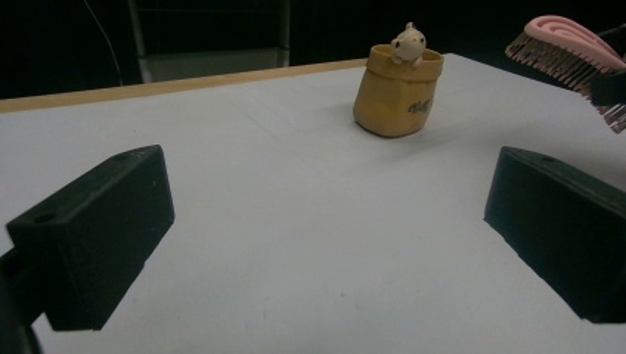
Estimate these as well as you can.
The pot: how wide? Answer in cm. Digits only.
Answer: 7.3
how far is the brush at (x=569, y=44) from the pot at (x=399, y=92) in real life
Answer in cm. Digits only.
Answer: 12.7
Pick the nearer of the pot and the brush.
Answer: brush
